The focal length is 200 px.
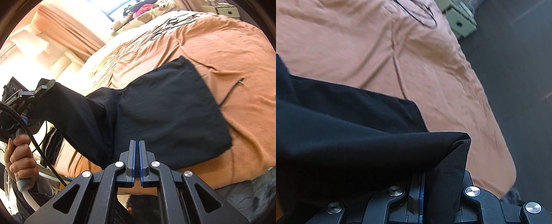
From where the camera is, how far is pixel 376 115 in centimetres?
32.9

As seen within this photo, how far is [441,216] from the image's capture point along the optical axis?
7.4 cm

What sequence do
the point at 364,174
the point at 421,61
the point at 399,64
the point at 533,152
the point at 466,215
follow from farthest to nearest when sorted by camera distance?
1. the point at 533,152
2. the point at 421,61
3. the point at 399,64
4. the point at 364,174
5. the point at 466,215

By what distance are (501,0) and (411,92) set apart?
1.505 m

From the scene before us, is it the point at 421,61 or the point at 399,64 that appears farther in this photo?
the point at 421,61

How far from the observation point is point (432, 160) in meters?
0.098

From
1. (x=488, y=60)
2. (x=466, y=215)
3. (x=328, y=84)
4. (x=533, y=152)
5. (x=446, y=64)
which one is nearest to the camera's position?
(x=466, y=215)

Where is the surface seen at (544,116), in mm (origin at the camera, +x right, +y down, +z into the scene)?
(888, 47, 1162)

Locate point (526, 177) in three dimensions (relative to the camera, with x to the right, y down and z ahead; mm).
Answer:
(791, 489, 1216)

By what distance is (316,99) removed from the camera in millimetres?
272

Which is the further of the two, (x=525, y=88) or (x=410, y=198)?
(x=525, y=88)

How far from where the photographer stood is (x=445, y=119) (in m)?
0.520

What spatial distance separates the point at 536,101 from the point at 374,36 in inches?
47.87

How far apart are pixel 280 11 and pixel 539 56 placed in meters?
1.495

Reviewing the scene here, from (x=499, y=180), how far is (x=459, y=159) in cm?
57.4

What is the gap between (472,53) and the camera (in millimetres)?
1593

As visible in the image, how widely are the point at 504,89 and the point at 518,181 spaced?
0.700m

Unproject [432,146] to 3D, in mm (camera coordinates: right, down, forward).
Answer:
(9, 17, 99)

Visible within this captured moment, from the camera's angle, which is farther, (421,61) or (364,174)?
(421,61)

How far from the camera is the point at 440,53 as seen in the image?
0.649 metres

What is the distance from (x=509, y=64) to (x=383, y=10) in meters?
1.178

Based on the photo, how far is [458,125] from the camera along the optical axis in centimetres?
54.8

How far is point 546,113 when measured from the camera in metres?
1.154
